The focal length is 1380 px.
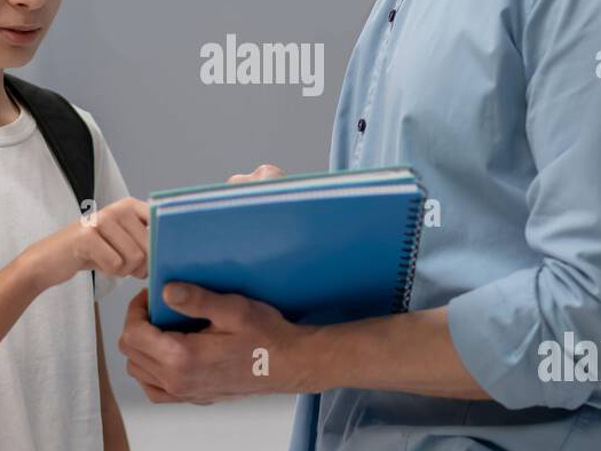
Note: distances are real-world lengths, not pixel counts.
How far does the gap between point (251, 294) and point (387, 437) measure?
0.72 feet

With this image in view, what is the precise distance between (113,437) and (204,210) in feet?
1.85

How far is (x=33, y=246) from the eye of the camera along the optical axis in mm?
1586

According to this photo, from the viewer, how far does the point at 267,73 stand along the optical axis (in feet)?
7.49

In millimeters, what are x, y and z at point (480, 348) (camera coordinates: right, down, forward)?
(179, 122, 1398)

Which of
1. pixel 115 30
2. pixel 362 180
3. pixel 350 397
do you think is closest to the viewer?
pixel 362 180

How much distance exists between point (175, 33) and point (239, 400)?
62 cm

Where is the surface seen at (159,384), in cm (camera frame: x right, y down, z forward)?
(-16, 17, 153)

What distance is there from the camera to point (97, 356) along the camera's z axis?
1839 mm

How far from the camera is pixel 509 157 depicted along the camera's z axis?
1435 mm

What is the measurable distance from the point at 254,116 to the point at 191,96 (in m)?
0.11

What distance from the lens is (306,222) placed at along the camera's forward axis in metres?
1.39

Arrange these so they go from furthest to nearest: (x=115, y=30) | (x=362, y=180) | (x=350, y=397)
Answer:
(x=115, y=30), (x=350, y=397), (x=362, y=180)

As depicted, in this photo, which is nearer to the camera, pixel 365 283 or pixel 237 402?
pixel 365 283

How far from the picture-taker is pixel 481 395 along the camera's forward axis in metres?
1.48

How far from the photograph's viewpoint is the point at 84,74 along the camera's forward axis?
222 centimetres

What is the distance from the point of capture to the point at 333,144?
65.4 inches

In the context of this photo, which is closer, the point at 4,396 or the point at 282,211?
the point at 282,211

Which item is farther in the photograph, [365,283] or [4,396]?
[4,396]

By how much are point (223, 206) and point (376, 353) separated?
0.23 meters

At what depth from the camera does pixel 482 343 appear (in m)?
1.40

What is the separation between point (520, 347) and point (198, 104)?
1.00m

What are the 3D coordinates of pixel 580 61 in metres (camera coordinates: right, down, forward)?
(0.27, -0.16, 1.34)
